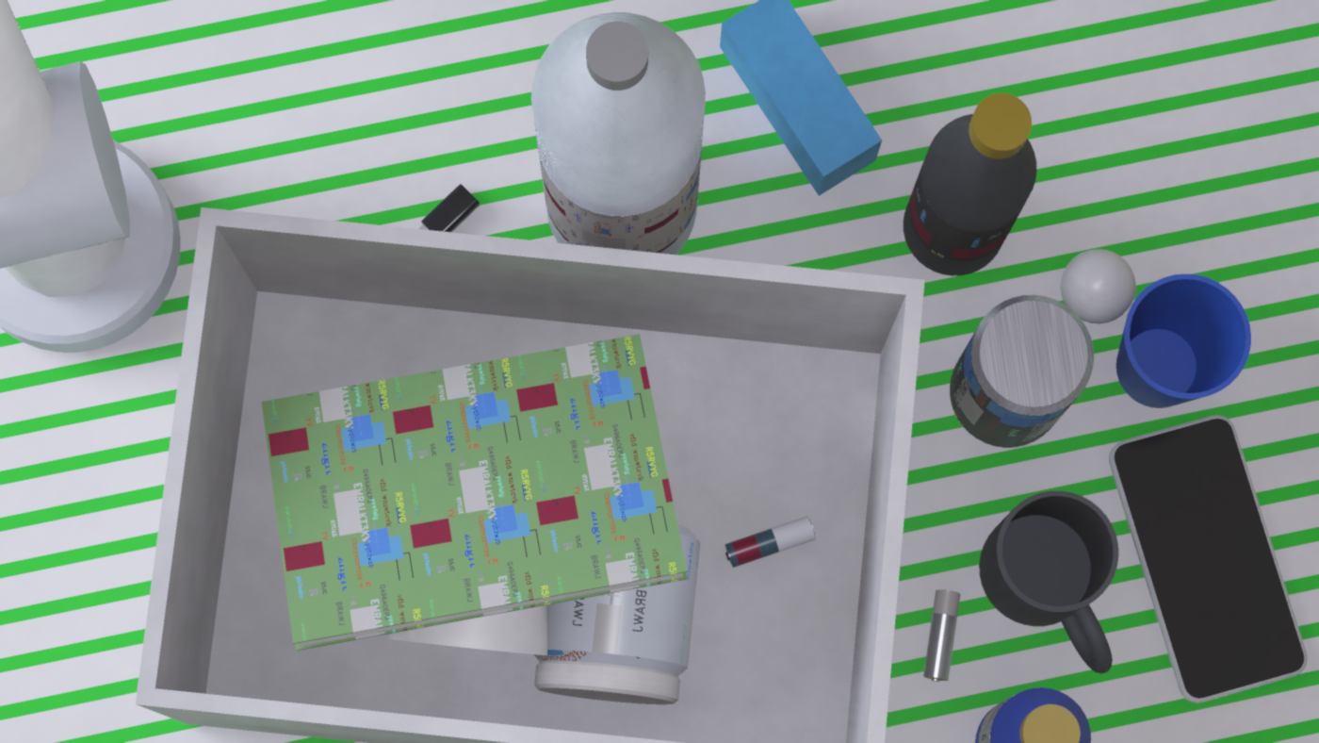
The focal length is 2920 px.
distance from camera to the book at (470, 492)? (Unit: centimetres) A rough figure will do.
About 152 centimeters.
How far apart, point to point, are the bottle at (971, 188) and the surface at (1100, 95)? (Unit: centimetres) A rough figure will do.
About 21 centimeters.
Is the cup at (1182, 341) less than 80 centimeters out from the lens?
No.
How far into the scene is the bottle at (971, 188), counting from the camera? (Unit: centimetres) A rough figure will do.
About 153 centimeters.
